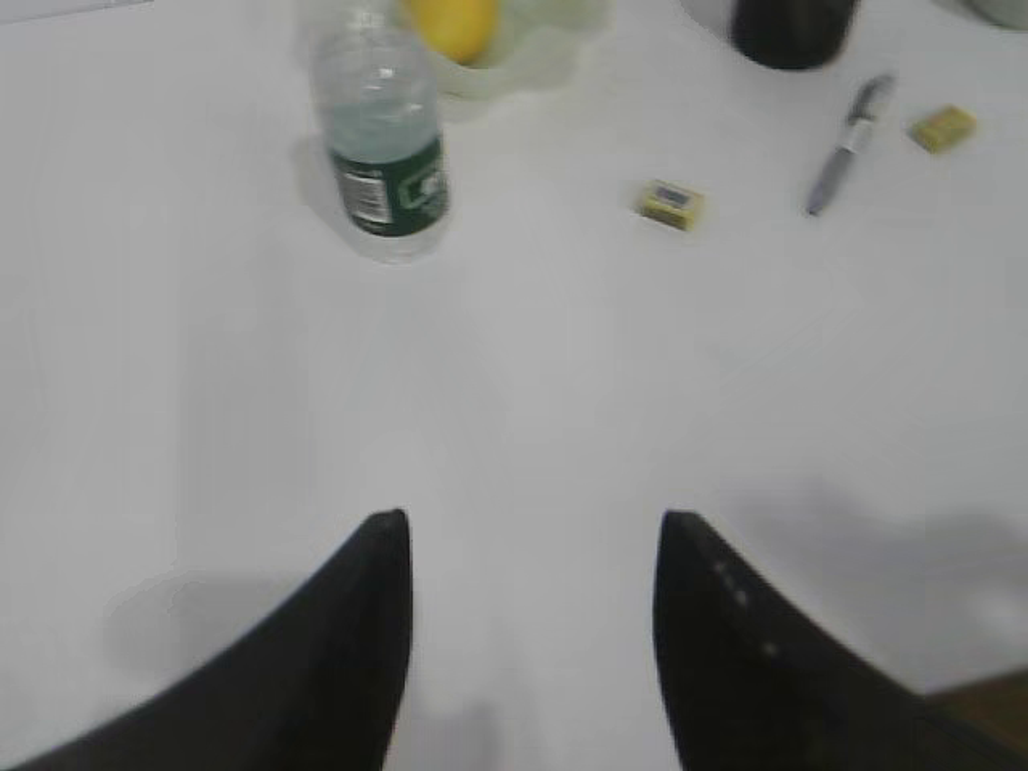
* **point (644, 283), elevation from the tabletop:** 0.0 cm
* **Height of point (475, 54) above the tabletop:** 1.8 cm
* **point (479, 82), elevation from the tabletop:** 3.2 cm
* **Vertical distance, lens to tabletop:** 34.2 cm
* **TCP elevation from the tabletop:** 22.3 cm
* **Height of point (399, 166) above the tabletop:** 7.2 cm
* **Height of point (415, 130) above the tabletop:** 8.6 cm
